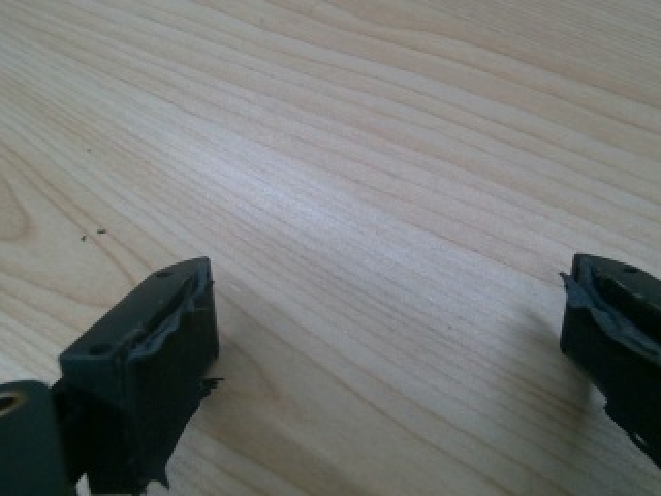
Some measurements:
**I'd like the distance from the camera to the point at [48, 100]. Give it in cm.**
14.5 cm

**I need to know: is the point at [341, 67] over 30 cm from the camera? (yes/no)**
no

**depth of the point at [135, 38]
Give it in cm.**
15.8 cm

**Would you say the point at [519, 166] lies more than 6 cm from where the camera is? (yes/no)**
yes

**How far off is the point at [248, 304] from whoever took this picture, in cm?**
10.9 cm

**Determine whether the point at [538, 352] is located at a distance greater than 20 cm from the camera. (yes/no)**
no

**Please compute the straight-line distance between the point at [341, 67] and the point at [538, 352]. Give it in cm.**
10.6 cm

**Depth reading at the point at [87, 323], in cm?**
10.8 cm

